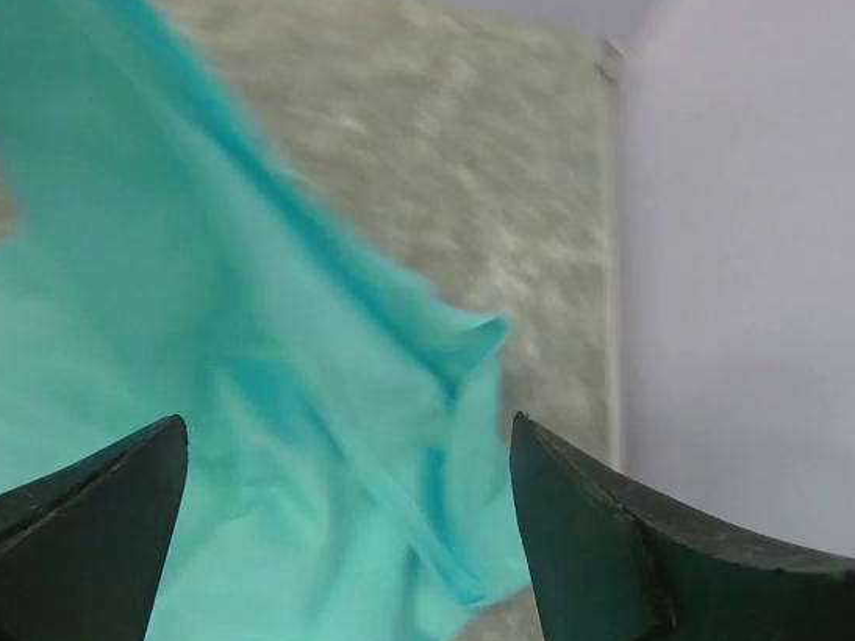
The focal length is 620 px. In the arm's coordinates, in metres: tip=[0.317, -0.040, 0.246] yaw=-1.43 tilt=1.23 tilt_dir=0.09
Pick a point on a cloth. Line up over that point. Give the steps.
Cloth: pixel (172, 280)
Going straight down, the gripper lands at: (306, 520)
Gap right in the image ≈ -0.091 m
Gap up in the image ≈ 0.146 m
Image right, in the arm's axes = (cos(yaw), sin(yaw)) = (cos(-1.43), sin(-1.43)) = (0.140, -0.990)
Image up, in the arm's axes = (-sin(yaw), cos(yaw)) = (0.990, 0.140)
Move = gap right * image right + gap up * image up = -0.091 * (0.140, -0.990) + 0.146 * (0.990, 0.140) = (0.132, 0.111) m
New position = tip + move = (0.317, -0.040) + (0.132, 0.111) = (0.449, 0.071) m
Length of the move = sqrt(0.132^2 + 0.111^2) = 0.172 m
Lined up to begin with (within 0.02 m)? 0.172 >= 0.02, so no
